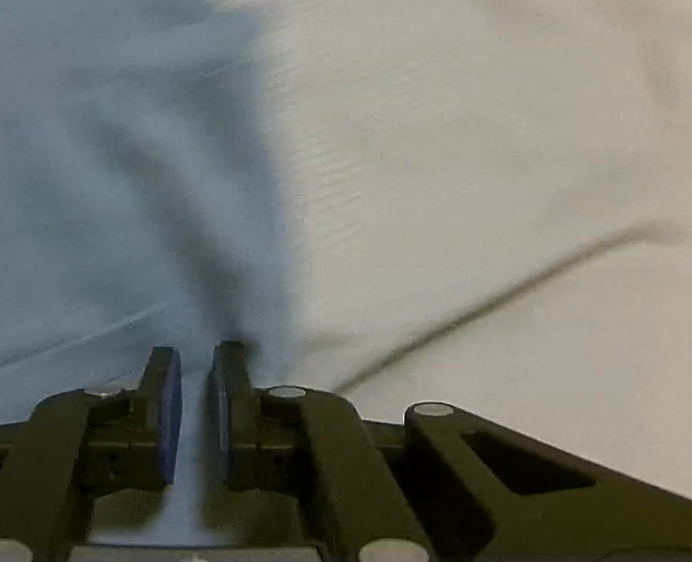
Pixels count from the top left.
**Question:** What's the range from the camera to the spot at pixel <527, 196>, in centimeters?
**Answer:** Roughly 18.6 centimeters from the viewpoint.

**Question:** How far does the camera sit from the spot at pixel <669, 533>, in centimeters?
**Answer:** Looks like 6.5 centimeters.

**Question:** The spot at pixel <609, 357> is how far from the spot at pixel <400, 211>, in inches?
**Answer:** Looks like 2.7 inches.

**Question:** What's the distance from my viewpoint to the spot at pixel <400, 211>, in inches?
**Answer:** Approximately 6.8 inches.

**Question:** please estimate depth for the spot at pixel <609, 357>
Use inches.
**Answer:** Around 6.7 inches.

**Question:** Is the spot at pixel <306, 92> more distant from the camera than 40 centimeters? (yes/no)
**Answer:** No

